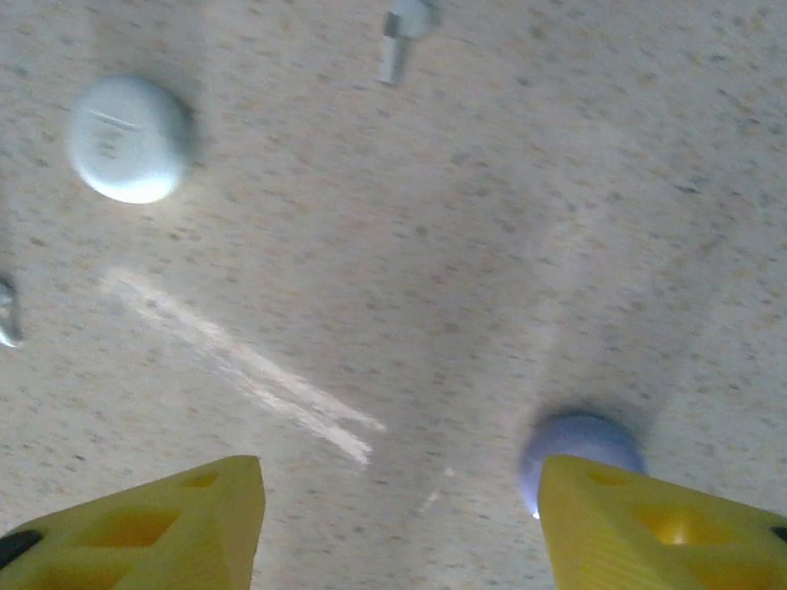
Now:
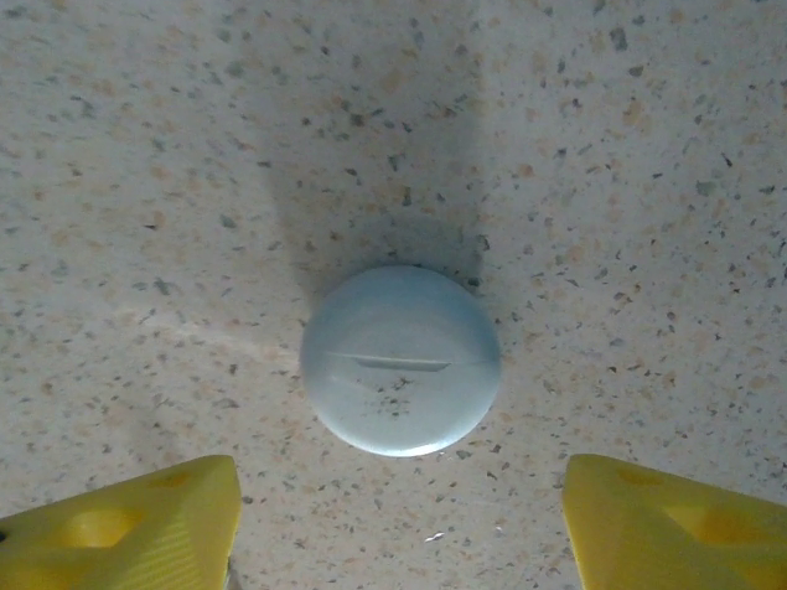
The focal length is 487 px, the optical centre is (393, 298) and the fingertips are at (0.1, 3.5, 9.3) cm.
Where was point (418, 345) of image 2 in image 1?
[126, 112]
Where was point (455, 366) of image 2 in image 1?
[146, 132]
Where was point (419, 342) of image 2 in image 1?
[127, 110]
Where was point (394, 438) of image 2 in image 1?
[102, 172]
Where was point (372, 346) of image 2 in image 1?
[102, 106]
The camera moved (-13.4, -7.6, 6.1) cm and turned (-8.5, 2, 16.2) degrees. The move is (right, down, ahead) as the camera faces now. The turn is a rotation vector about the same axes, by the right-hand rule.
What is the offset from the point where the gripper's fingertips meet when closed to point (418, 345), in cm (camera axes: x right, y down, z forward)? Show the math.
In image 1: (126, 112)
Lens distortion: small
Without the rotation = (126, 112) rotated by (8.5, -2, -16.2) degrees = (31, 114)
Shift in x = 31 − 418 = -387 px
Pixels from centre = 31 − 393 = -362 px
Depth = (focal length × move right − pixels from centre × move ahead) ÷ shift = (487 × (-13.4) − (-362) × 6.1) ÷ (-387) = (-6525.8 − (-2208.2)) ÷ (-387) = -4317.6 ÷ (-387) = 11.2 cm
Right of the camera = (x − centre x) × depth ÷ focal length = (418 − 393) × 11.2 ÷ 487 = 0.6 cm
Down from the camera = (y − centre y) × depth ÷ focal length = (345 − 298) × 11.2 ÷ 487 = 1.1 cm
From the fingertips = (right, down, depth) − fingertips = (0.6, 1.1, 11.2) − (0.1, 3.5, 9.3) = (0.5, -2.4, 1.9) cm
Is that point where the fingertips would close? no
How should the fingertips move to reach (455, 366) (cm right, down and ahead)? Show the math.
In image 1: (146, 132)
Lens distortion: small
Without the rotation = (146, 132) rotated by (8.5, -2, -16.2) degrees = (60, 129)
Shift in x = 60 − 455 = -395 px
Pixels from centre = 60 − 393 = -333 px
Depth = (focal length × move right − pixels from centre × move ahead) ÷ shift = (487 × (-13.4) − (-333) × 6.1) ÷ (-395) = (-6525.8 − (-2031.3)) ÷ (-395) = -4494.5 ÷ (-395) = 11.4 cm
Right of the camera = (x − centre x) × depth ÷ focal length = (455 − 393) × 11.4 ÷ 487 = 1.5 cm
Down from the camera = (y − centre y) × depth ÷ focal length = (366 − 298) × 11.4 ÷ 487 = 1.6 cm
From the fingertips = (right, down, depth) − fingertips = (1.5, 1.6, 11.4) − (0.1, 3.5, 9.3) = (1.4, -1.9, 2.1) cm
Is that point where the fingertips would close? no
